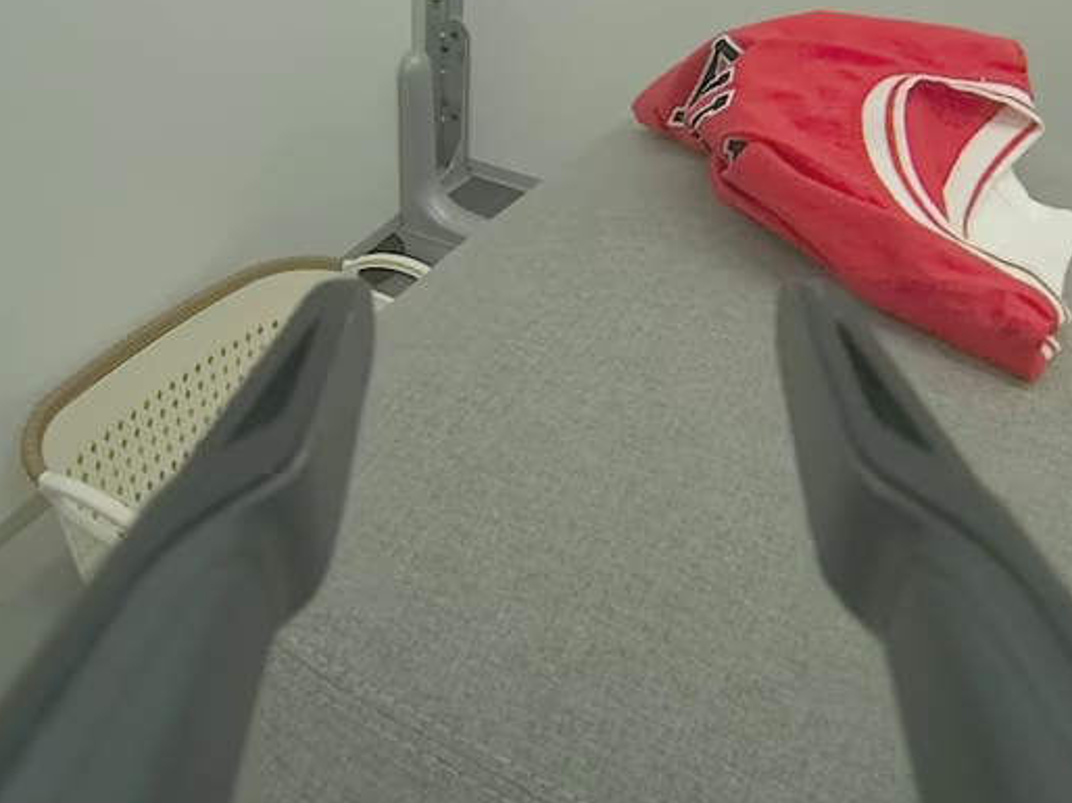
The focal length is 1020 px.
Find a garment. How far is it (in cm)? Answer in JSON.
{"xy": [856, 115], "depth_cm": 44.1}
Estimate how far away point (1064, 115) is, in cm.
82.8
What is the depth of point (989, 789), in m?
0.060
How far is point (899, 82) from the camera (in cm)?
44.4
